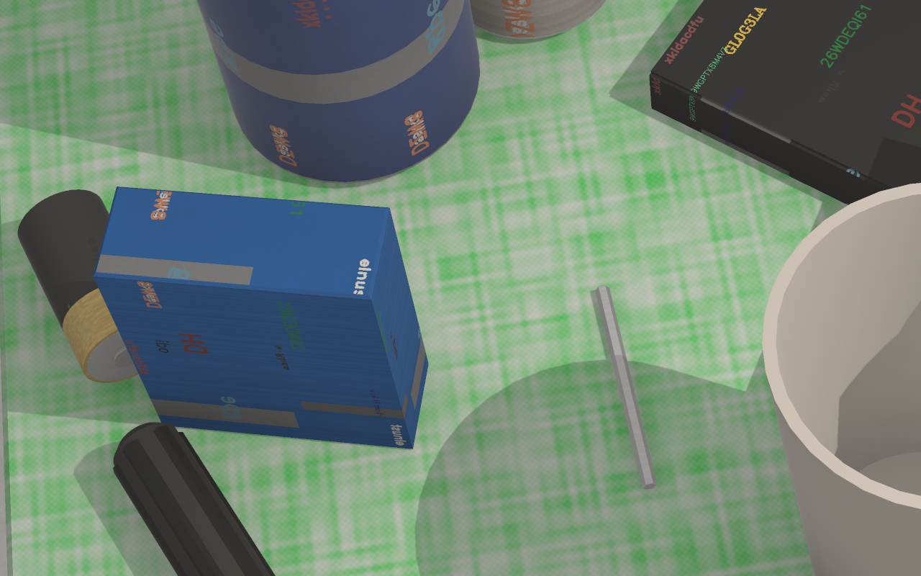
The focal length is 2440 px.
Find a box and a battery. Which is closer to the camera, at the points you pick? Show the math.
Box: pixel (265, 315), depth ≈ 60.5 cm
Battery: pixel (69, 282), depth ≈ 66.9 cm
Depths: 60.5 < 66.9
Closer: box
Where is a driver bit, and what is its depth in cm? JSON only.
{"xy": [626, 388], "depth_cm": 65.8}
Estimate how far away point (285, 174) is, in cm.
70.9
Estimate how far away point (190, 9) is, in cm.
74.3
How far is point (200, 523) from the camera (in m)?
0.63
